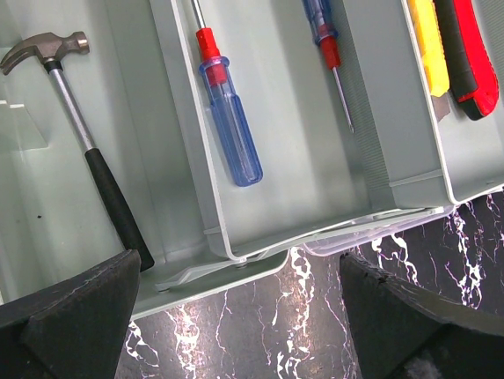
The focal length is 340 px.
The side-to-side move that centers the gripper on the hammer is 0.18 m to the left.
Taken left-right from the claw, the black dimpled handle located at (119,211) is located 0.12 m to the left.
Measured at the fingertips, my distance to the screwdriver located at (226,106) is 0.14 m.
